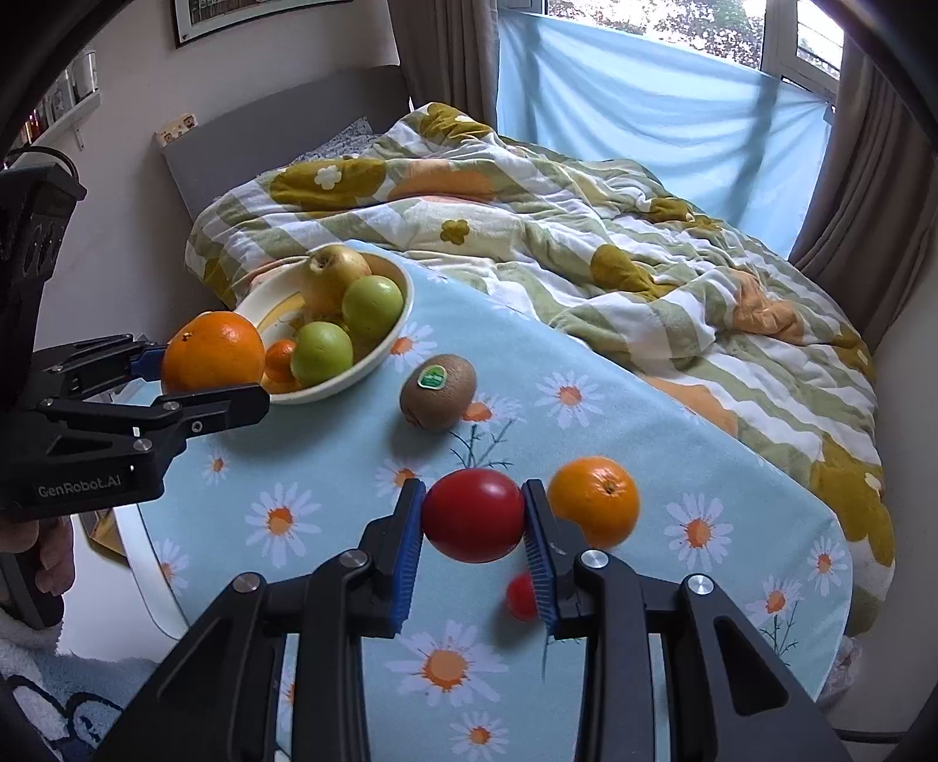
Verify: width of the kiwi seen at 438,393 > 3.8 in? no
Calculate the distance from the red fruit seen at 473,512 to the tiny orange fruit seen at 594,493. I need it in inches. Number only. 4.2
When you look at this photo, can you tell me which of the two, the red fruit seen at 473,512 or the tiny orange fruit seen at 594,493, is positioned farther away from the camera that took it? tiny orange fruit
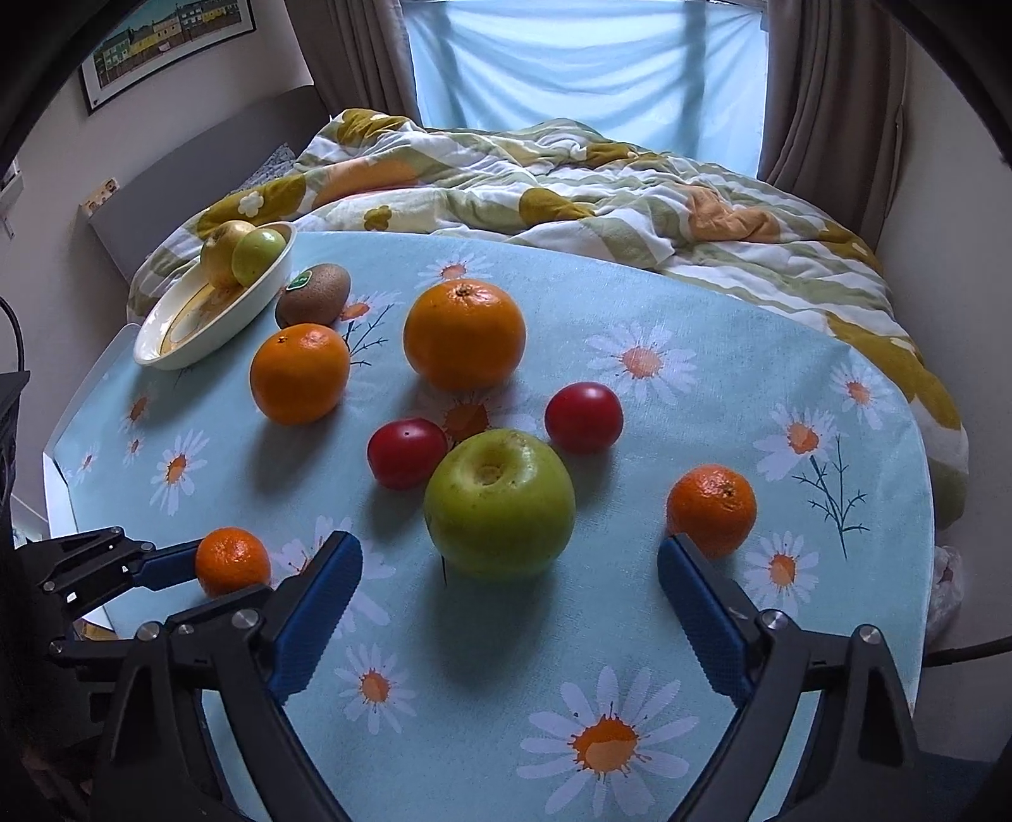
Calculate the distance from the tiny orange fruit seen at 229,560 to the kiwi seen at 317,295. I need it in inches. Number only. 6.7
When you look at this photo, can you tell me which of the two, the kiwi seen at 317,295 or the partly hidden orange fruit seen at 465,332, is positioned farther away from the camera that took it? kiwi
